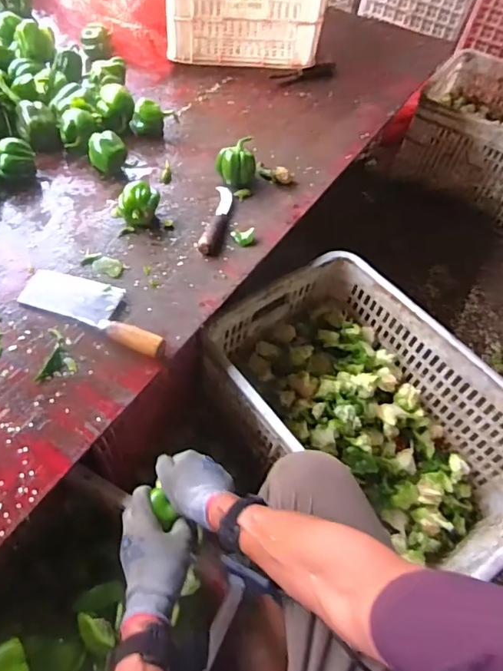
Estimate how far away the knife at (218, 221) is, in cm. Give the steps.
Opposite edges: (228, 188), (204, 256)
Physical size parallel to the image plane ≈ 12.6 cm
Size in pixels = sqrt((228 - 204)^2 + (256 - 188)^2) = 72 px
Focal length ≈ 500 px
Distance = focal length * physical size / size in pixels = 500 * 12.6 / 72 = 87.5 cm
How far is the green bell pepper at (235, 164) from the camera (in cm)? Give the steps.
Opposite edges: (237, 141), (236, 191)
Physical size parallel to the image plane ≈ 9.2 cm
Size in pixels = sqrt((237 - 236)^2 + (191 - 141)^2) = 50 px
Distance = focal length * physical size / size in pixels = 500 * 9.2 / 50 = 92.0 cm
